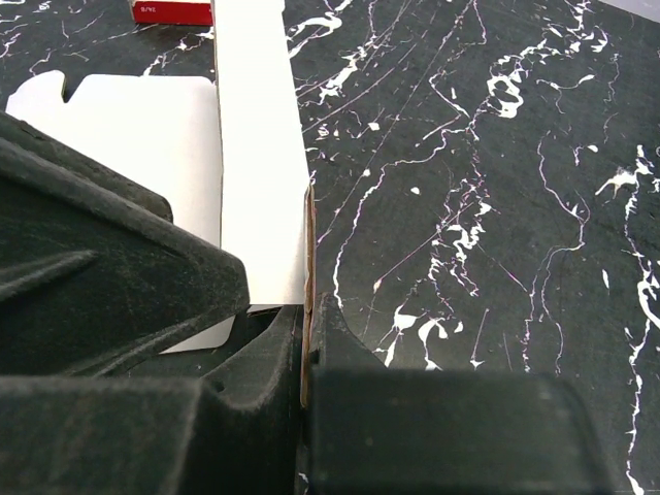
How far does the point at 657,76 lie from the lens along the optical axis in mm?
323

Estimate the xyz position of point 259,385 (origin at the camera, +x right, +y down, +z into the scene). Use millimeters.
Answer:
(-12, 23, 74)

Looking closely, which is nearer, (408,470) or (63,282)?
(408,470)

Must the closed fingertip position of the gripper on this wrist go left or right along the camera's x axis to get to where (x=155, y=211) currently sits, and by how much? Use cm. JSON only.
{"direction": "left", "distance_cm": 4.5}

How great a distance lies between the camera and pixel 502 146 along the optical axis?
257 millimetres

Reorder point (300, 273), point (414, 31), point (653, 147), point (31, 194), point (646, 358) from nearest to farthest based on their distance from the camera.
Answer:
point (31, 194) < point (300, 273) < point (646, 358) < point (653, 147) < point (414, 31)

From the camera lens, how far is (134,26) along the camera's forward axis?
271 mm

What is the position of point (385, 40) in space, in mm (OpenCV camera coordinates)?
(37, -138, 299)

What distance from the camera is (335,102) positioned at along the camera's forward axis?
258mm

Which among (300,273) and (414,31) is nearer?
(300,273)

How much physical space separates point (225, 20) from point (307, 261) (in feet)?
0.293

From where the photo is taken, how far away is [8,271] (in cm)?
7.0

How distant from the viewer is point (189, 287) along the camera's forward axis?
9.4 centimetres

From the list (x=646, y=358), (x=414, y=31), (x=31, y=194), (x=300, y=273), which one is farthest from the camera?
(x=414, y=31)

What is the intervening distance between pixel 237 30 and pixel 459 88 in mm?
179

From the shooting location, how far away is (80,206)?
0.074m

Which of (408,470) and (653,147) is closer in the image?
(408,470)

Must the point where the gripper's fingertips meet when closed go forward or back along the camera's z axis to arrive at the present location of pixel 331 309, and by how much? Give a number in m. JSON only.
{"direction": "back", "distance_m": 0.023}

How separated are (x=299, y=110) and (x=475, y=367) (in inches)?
6.39

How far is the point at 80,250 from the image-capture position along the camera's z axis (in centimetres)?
7.7

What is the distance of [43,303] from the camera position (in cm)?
7.5

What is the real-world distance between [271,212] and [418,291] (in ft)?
0.338

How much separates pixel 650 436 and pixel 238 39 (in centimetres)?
21.5

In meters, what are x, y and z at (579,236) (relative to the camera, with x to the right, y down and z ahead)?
(0.128, -0.006, 0.228)

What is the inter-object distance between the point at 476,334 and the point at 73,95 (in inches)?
9.17

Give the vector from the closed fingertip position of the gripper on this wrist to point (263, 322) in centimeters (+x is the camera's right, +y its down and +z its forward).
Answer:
(-2.0, 1.1, 2.9)

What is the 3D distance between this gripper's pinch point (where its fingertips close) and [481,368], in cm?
8.2
